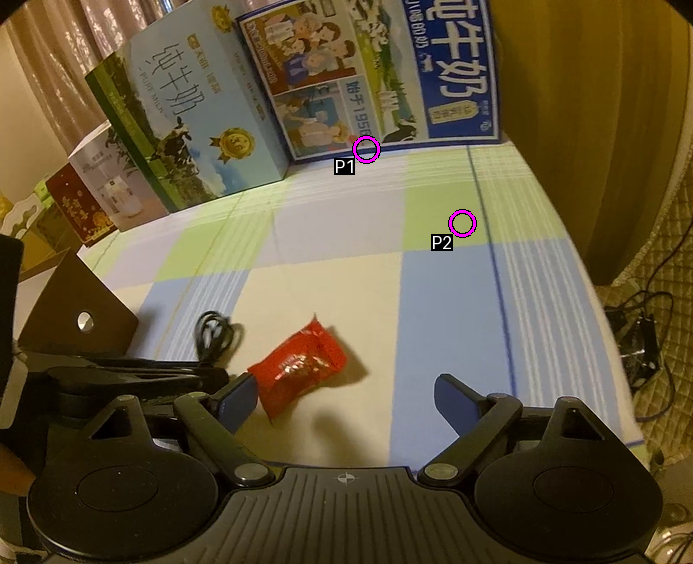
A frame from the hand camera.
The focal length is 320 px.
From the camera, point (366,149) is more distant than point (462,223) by 0.116 m.
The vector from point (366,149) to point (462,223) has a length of 0.188 m.
